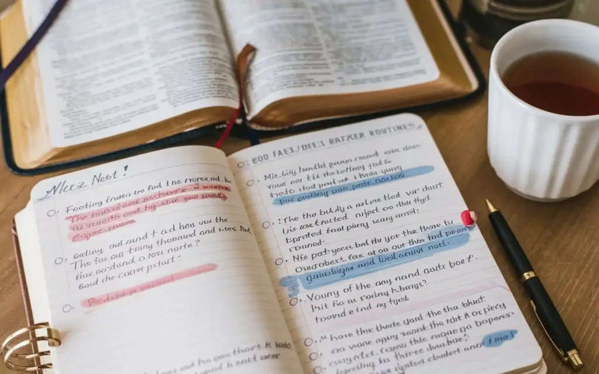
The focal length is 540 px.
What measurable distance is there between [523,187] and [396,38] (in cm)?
24

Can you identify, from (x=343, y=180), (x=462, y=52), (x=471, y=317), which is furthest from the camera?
(x=462, y=52)

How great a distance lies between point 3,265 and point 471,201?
0.47 meters

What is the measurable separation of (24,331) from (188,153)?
0.20 meters

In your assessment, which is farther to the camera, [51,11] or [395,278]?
[51,11]

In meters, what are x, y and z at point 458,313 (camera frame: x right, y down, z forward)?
(0.13, 0.10, 0.44)

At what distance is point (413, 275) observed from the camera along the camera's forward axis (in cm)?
47

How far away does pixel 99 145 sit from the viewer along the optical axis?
0.58m

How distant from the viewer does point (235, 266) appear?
46 cm

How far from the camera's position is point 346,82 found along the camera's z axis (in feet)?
1.97

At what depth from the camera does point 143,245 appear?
1.55 ft

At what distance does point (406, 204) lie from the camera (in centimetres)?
51

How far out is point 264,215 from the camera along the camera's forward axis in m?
0.51

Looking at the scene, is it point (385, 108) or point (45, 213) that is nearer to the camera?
point (45, 213)

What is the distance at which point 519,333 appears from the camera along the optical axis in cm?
43

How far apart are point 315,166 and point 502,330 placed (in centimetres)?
23

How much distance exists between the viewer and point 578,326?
0.46 m

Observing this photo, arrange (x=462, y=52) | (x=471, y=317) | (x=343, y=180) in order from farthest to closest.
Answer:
(x=462, y=52)
(x=343, y=180)
(x=471, y=317)

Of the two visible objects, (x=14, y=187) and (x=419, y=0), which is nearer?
(x=14, y=187)

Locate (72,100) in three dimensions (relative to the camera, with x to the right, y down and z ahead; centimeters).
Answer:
(-26, -10, 61)

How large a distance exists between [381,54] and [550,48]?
0.62 feet

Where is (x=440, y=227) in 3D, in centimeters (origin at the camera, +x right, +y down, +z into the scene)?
(13, 4, 49)

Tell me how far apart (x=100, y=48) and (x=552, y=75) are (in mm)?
500
